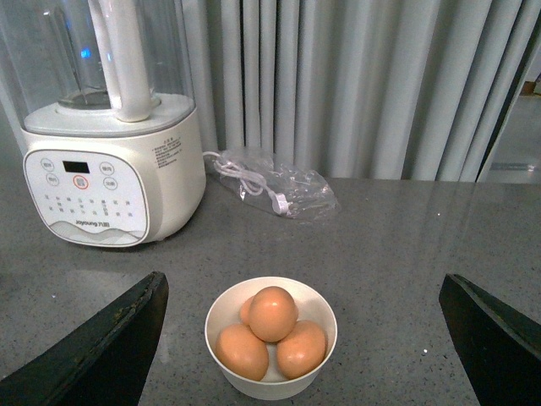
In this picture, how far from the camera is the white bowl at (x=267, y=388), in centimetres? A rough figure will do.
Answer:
26 cm
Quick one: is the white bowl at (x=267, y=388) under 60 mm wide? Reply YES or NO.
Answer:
NO
